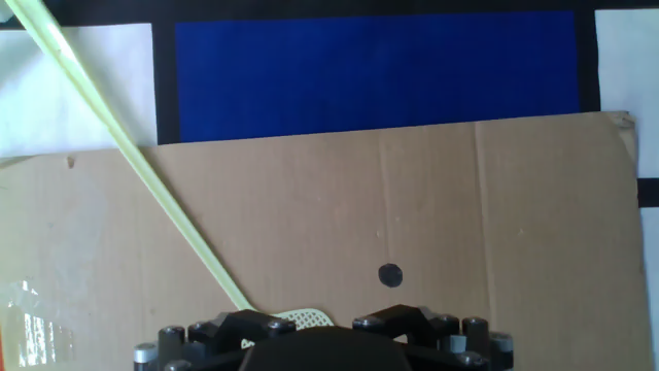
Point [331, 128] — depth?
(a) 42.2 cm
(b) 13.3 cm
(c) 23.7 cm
(a) 42.2 cm
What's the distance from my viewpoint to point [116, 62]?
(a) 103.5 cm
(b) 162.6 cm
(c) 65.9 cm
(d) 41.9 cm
(d) 41.9 cm
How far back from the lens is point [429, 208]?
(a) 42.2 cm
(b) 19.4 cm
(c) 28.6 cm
(a) 42.2 cm
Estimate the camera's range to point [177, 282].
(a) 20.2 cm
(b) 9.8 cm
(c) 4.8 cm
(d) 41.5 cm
(d) 41.5 cm
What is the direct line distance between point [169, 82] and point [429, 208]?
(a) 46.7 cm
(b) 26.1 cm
(b) 26.1 cm
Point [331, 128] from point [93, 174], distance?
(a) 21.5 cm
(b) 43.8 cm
(a) 21.5 cm
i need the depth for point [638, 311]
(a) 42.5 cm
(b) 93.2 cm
(a) 42.5 cm
